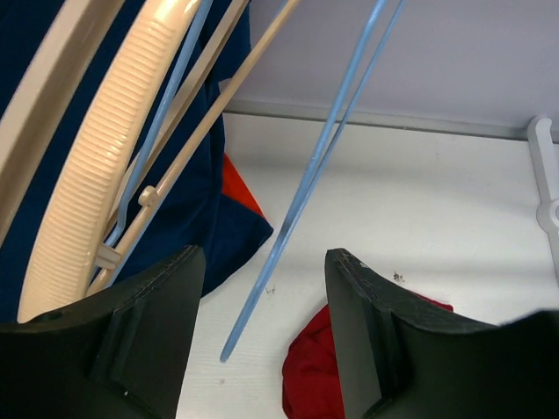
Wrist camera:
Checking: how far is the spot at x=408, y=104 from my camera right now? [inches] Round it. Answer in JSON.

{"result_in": 24}

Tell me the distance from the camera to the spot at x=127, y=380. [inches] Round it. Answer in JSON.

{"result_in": 3}

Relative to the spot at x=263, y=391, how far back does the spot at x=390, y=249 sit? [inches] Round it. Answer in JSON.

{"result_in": 3}

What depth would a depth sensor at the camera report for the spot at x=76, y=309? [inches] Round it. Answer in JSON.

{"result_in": 3}

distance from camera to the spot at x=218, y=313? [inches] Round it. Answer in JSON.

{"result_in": 19}

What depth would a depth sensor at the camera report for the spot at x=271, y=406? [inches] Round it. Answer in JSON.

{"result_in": 18}

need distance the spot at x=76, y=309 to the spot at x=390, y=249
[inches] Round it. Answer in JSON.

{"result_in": 21}

